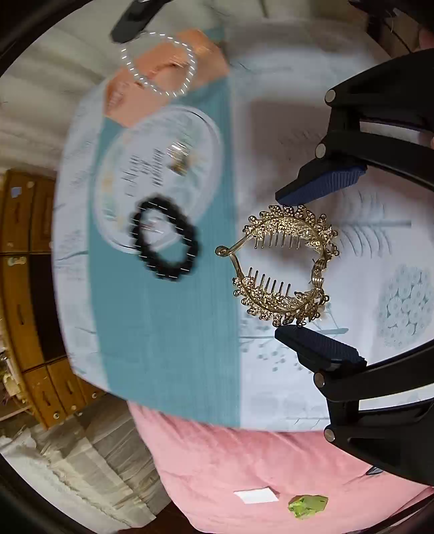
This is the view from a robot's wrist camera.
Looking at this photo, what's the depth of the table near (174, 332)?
8.5 inches or so.

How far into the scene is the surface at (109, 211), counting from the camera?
Around 9.3 inches.

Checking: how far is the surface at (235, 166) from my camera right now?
Depth: 7.3 inches.

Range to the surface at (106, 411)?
I'd estimate 32.5 inches.

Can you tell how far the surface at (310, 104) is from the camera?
It's roughly 6.1 inches from the lens.

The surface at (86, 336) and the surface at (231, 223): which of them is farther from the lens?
My answer is the surface at (86, 336).

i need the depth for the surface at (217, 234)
Depth: 7.6 inches.

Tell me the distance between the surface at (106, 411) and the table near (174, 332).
The distance is about 46.2 inches.

